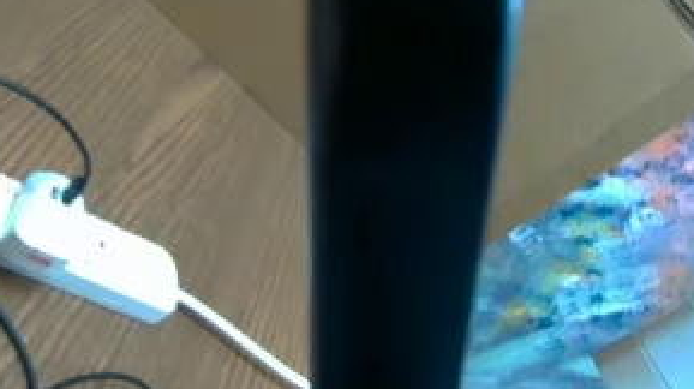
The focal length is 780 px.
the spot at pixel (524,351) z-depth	1.16m
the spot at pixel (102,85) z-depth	0.75m
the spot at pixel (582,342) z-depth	1.14m
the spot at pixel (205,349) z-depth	0.65m
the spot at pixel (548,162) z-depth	0.97m
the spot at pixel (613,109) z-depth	0.92m
